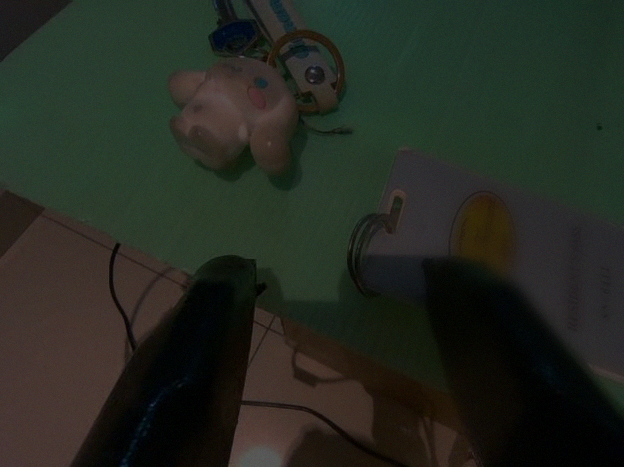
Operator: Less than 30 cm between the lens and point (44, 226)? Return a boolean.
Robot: False
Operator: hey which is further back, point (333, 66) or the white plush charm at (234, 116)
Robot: Point (333, 66)
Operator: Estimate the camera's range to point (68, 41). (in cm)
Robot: 15.5 cm
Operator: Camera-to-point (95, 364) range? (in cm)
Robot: 60.4 cm
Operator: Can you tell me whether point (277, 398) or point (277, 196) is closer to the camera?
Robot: Point (277, 196)
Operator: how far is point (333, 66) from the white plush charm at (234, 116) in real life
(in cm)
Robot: 5.2 cm
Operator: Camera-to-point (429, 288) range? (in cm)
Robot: 10.8 cm
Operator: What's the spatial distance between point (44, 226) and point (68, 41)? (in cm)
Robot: 72.0 cm
